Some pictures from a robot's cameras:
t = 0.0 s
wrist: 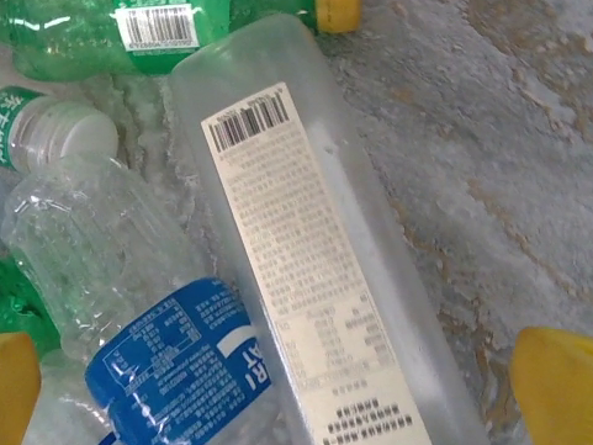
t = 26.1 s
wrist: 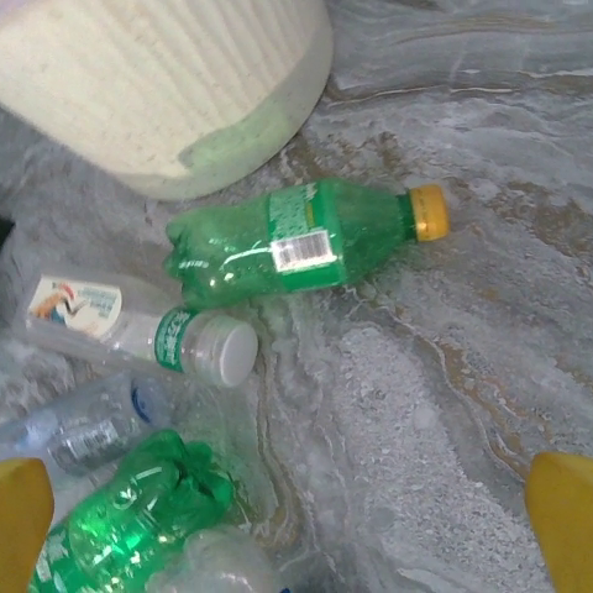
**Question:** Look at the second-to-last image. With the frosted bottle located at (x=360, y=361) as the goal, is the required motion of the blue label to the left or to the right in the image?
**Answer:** right

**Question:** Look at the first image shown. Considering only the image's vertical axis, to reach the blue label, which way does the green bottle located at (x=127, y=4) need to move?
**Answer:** down

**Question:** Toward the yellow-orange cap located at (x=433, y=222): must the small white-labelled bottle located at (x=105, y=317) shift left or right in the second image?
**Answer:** right

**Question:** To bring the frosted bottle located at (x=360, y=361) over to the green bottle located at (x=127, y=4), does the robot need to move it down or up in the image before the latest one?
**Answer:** up

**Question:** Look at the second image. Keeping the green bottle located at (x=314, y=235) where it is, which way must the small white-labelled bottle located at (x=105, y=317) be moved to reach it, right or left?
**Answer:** right

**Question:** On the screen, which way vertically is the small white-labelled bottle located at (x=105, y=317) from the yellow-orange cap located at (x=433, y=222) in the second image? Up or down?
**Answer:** down

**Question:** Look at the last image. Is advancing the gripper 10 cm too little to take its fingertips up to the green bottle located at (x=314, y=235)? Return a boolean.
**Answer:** true

